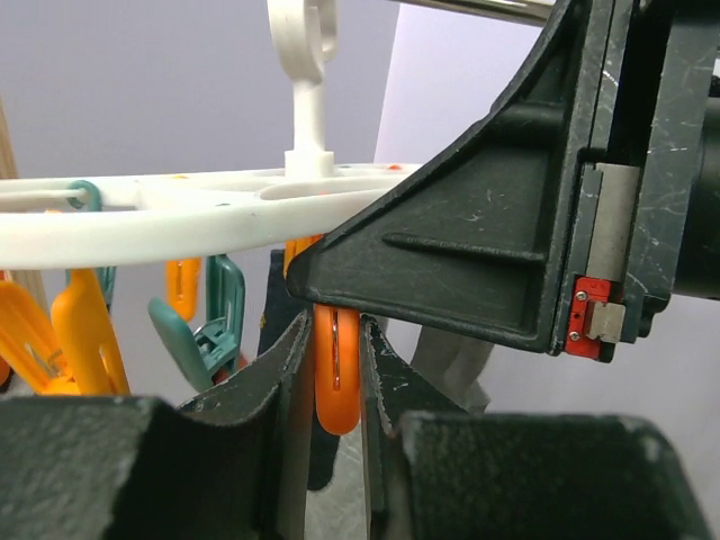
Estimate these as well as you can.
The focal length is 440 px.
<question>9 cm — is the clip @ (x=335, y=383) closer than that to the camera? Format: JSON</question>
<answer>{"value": false}</answer>
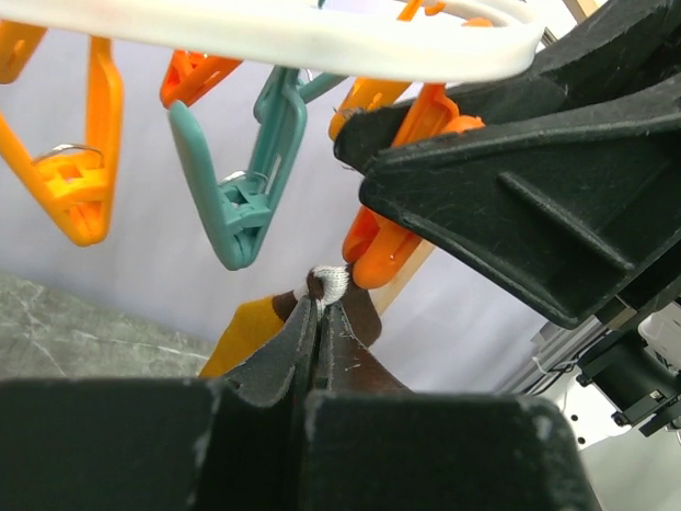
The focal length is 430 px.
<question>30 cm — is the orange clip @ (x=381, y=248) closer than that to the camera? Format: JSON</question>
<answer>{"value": true}</answer>
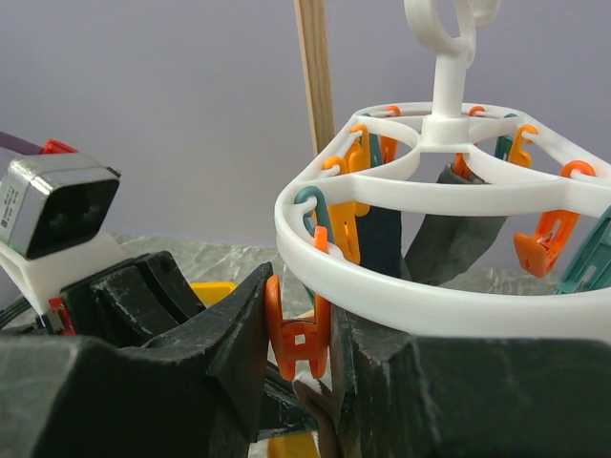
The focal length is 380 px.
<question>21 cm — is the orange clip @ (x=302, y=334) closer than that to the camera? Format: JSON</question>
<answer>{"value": true}</answer>
